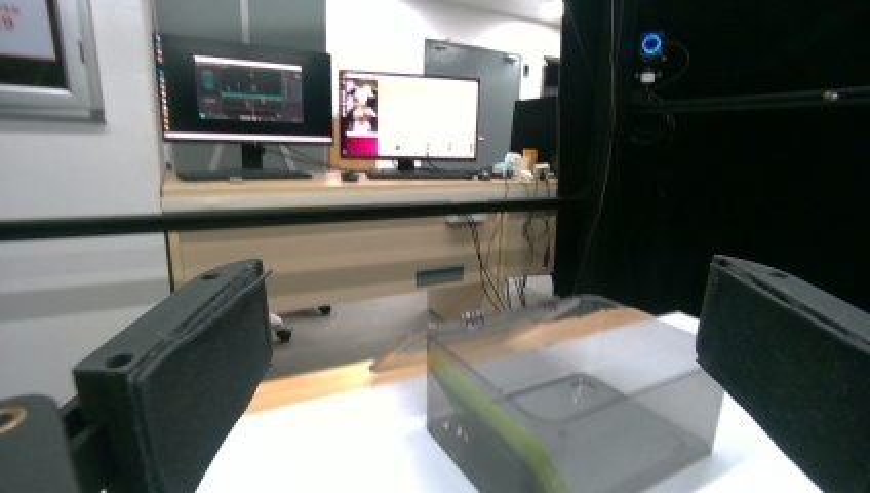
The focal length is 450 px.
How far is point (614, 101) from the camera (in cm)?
146.2
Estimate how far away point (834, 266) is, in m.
1.13
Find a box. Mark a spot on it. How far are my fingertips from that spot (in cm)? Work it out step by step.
Where the fingertips would meet: pixel (477, 272), depth ≈ 11.2 cm
Box: pixel (542, 430), depth ≈ 28.0 cm
Ahead = object depth − fingertip depth = 28.0 − 11.2 = 16.8 cm
Right of the fingertips ≈ 5.8 cm
Down from the fingertips ≈ 11.0 cm
Distance = √(ahead² + right² + down²) = √(16.8² + 5.8² + 11.0²) = 20.9 cm
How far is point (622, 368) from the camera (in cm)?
48.8
